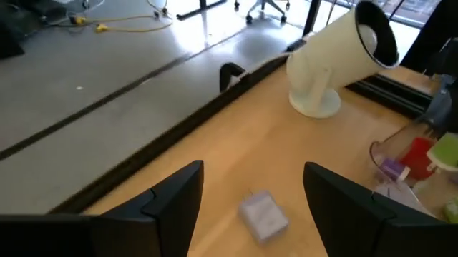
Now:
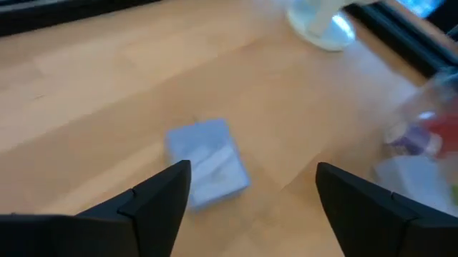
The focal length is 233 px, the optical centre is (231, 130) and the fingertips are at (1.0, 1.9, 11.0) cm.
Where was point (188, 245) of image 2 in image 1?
out of view
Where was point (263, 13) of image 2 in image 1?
[274, 105]
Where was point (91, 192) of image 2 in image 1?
[206, 244]
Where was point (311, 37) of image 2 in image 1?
[310, 112]
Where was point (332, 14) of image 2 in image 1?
[320, 93]
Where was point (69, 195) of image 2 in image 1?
[196, 247]
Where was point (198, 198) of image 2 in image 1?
[262, 235]
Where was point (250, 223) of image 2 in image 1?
[295, 245]
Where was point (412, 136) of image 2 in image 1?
[388, 169]
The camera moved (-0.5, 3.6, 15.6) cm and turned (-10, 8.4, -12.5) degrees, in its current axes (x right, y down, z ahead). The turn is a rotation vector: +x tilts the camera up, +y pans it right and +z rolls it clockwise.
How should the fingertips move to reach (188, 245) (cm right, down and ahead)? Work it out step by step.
Same point in image 1: out of view, so can't triangulate
Estimated depth ≈ 15.2 cm
Right of the camera = (x − centre x) × depth / focal length = (188 − 231) × 15.2 / 233 = -2.8 cm
Down from the camera = (y − centre y) × depth / focal length = (245 − 130) × 15.2 / 233 = 7.5 cm
From the fingertips = (right, down, depth) − fingertips = (-2.8, 7.5, 15.2) − (1.0, 1.9, 11.0) = (-3.8, 5.6, 4.2) cm
Between the fingers? no
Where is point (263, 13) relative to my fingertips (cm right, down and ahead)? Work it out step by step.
Same point in image 1: (274, 105)
Lens distortion: small
With the camera's turn undone = (274, 105) rotated by (10, -8.4, 12.5) degrees = (249, 70)
Parallax in y = 70 − 13 = 57 px
Pixels from centre = 70 − 130 = -60 px
Depth = (focal length × move down − pixels from centre × move ahead) / parallax = (233 × 3.6 − (-60) × 15.6) / 57 = (838.8 − (-936)) / 57 = 1774.8 / 57 = 31.1 cm
Right of the camera ≈ 4.4 cm
Down from the camera ≈ -15.8 cm
From the fingertips = (right, down, depth) − fingertips = (4.4, -15.8, 31.1) − (1.0, 1.9, 11.0) = (3.4, -17.7, 20.1) cm
Between the fingers? no
